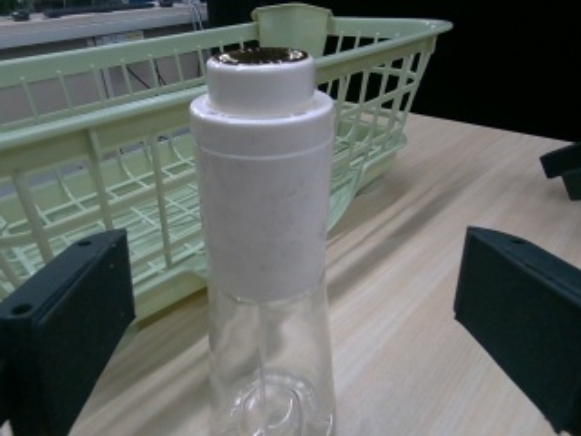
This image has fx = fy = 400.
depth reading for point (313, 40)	45 centimetres
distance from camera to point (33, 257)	29 centimetres
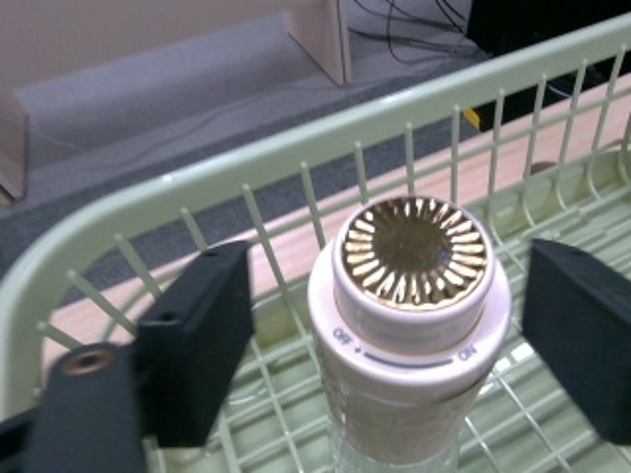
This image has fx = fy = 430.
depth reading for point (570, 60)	23 centimetres
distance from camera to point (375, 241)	8 centimetres
